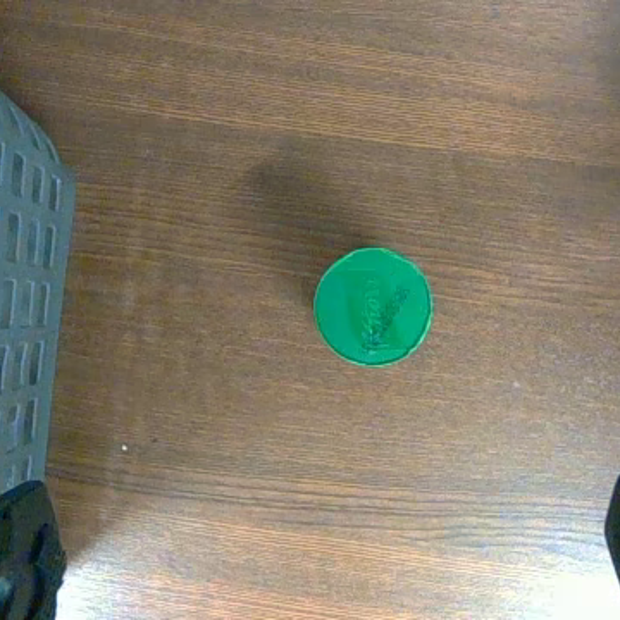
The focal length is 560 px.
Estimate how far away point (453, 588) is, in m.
0.387
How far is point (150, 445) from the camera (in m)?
0.397
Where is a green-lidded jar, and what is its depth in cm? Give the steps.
Position in the image: (374, 302)
Opposite edges: (314, 307), (431, 307)
Apparent span = 431 - 314 = 117 px
Actual span: about 6.5 cm
Depth = focal length * actual span / apparent span = 560 * 6.5 / 117 = 31.1 cm
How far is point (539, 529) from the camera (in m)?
0.386
